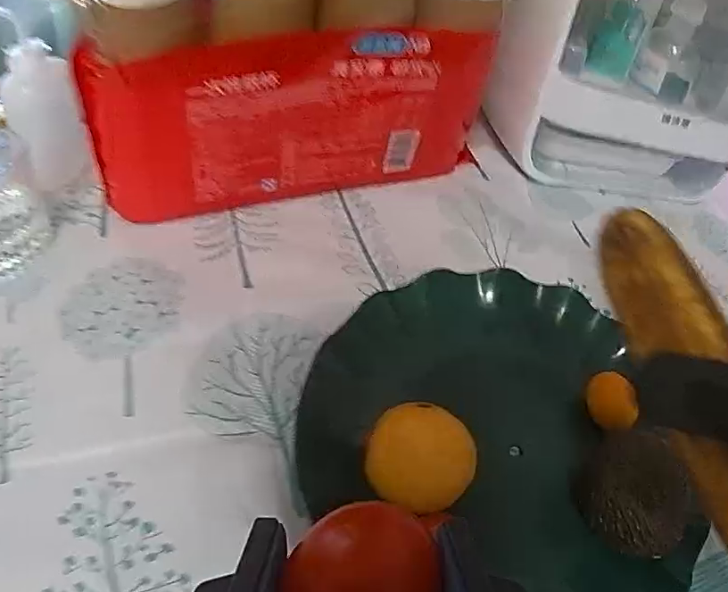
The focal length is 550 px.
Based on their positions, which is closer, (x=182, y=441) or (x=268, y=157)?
(x=182, y=441)

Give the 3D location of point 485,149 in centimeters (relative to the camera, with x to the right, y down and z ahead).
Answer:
(11.2, -13.9, 49.2)

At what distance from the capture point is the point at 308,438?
259mm

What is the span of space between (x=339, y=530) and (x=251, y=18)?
0.930 ft

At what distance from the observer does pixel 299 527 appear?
0.252 m

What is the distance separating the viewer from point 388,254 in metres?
0.385

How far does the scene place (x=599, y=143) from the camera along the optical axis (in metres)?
0.438

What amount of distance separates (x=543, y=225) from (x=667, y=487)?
0.815ft

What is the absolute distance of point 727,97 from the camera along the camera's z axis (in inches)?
15.60

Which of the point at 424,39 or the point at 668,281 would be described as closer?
the point at 668,281

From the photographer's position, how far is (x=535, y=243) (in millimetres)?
413

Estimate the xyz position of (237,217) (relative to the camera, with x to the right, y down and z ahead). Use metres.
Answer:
(-0.092, -0.059, 0.395)

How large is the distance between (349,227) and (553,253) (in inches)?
6.19

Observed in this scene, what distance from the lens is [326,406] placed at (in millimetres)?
275

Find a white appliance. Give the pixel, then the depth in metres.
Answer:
(649, 61), 0.382 metres

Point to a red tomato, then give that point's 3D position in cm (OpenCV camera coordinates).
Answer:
(359, 587), at (-0.1, 5.4, 9.2)

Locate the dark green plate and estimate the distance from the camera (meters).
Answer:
(489,346), 0.329 meters

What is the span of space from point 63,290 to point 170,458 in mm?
154

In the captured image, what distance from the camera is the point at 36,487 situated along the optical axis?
245 millimetres

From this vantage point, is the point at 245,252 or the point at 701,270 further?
the point at 701,270

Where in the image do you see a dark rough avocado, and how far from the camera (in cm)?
(636, 503), 23.2 cm
